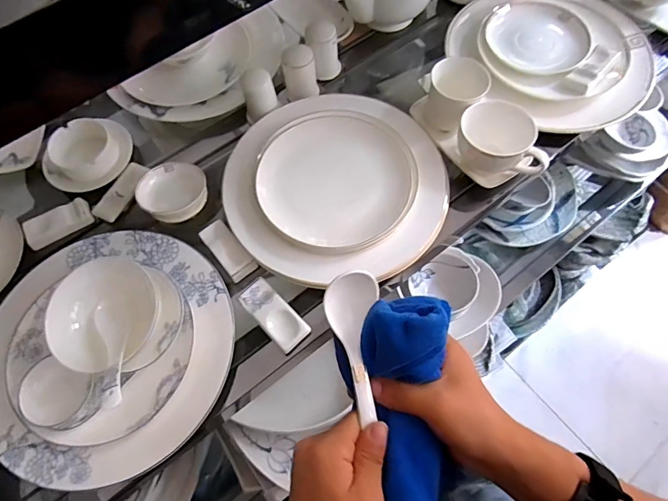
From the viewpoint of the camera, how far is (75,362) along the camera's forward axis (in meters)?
0.398

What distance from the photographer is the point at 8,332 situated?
1.481ft

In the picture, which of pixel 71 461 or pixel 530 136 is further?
pixel 530 136

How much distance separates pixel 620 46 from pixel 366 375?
57.3 cm

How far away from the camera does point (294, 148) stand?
0.522 m

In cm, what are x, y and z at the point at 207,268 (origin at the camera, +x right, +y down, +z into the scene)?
(-14.2, 2.0, 48.6)

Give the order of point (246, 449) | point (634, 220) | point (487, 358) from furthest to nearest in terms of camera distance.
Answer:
point (634, 220) → point (487, 358) → point (246, 449)

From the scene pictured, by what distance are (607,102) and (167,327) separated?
1.976 ft

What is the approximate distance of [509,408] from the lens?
1257mm

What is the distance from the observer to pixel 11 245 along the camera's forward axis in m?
0.510

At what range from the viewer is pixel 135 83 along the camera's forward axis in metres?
0.584

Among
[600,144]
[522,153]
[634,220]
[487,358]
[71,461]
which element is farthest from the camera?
[634,220]

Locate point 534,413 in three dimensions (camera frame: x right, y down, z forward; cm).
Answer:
(57.3, 46.6, 125.7)

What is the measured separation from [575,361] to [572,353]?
23 millimetres

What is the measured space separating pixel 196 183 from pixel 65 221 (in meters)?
0.162

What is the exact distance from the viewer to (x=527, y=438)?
1.033ft

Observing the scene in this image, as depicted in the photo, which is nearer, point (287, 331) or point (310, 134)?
point (287, 331)

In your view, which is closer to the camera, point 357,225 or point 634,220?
point 357,225

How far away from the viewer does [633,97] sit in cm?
57.3

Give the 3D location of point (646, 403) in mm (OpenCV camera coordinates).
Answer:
(910, 447, 1283)

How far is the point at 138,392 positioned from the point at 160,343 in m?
0.052

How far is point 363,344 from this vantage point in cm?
31.8

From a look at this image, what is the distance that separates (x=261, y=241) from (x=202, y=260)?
0.228 ft
